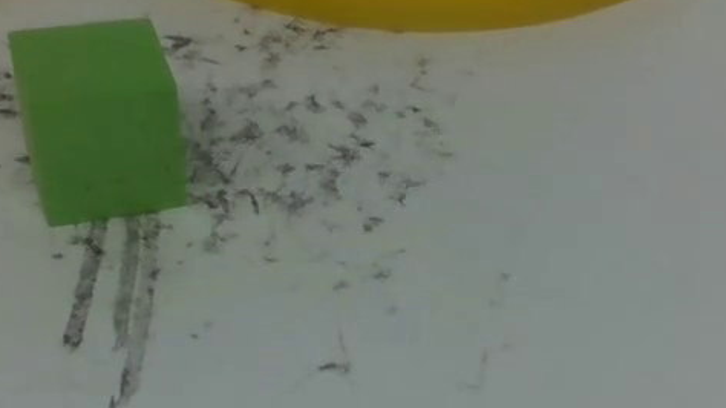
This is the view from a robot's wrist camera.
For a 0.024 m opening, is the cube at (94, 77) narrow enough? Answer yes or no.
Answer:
No
